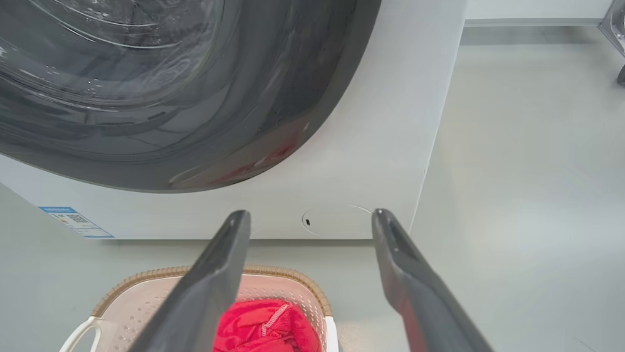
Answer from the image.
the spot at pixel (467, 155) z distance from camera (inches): 24.2
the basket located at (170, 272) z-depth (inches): 15.1
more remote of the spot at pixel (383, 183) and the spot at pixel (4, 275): spot at pixel (4, 275)
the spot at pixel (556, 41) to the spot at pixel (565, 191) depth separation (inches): 11.0
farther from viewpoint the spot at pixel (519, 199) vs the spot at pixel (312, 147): spot at pixel (519, 199)
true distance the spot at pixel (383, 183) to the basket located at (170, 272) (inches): 11.2
